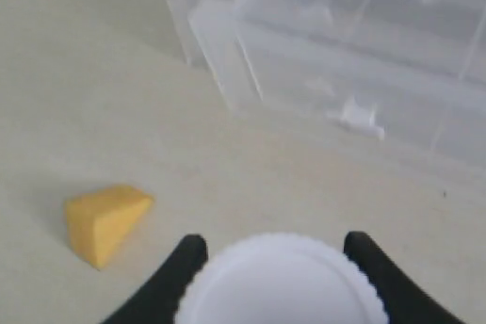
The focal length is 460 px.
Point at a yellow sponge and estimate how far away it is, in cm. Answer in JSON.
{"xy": [106, 219], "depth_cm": 36.9}
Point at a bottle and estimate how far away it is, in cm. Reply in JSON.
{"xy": [282, 313], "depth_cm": 7.9}
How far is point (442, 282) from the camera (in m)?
0.332
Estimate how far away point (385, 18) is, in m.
0.360
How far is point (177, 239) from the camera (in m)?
0.381
